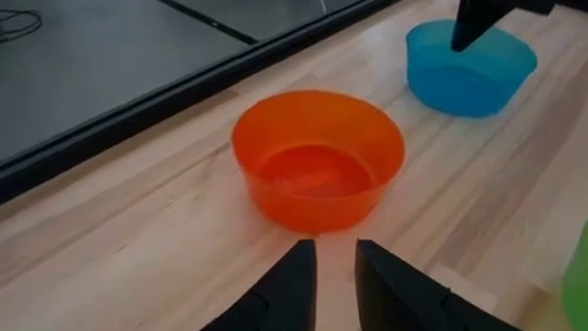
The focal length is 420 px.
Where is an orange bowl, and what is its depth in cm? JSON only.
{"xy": [318, 150], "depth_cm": 34.2}
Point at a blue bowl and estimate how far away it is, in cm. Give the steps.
Pixel: (467, 82)
Edge pixels: (408, 58), (523, 81)
Apparent span = √((523 - 408)² + (81 - 58)²) = 117 px
Physical span ≈ 10.4 cm
Distance from the camera = focal length · physical span / apparent span = 420 · 10.4 / 117 = 37.3 cm
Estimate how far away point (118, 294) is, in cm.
24.5
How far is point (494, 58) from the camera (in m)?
0.396
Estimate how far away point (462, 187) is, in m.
0.321
